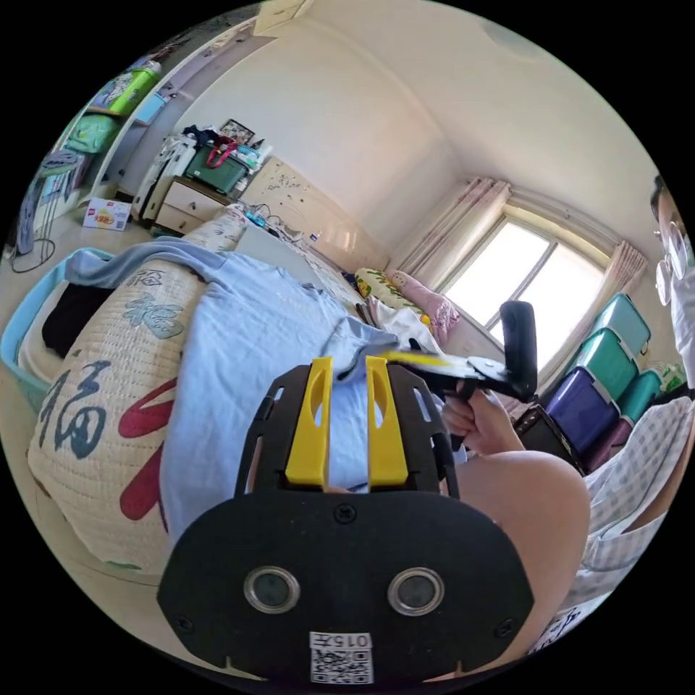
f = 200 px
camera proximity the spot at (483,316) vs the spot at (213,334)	the spot at (213,334)
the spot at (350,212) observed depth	6.9 ft
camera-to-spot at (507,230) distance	6.1 ft
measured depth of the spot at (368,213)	7.2 ft
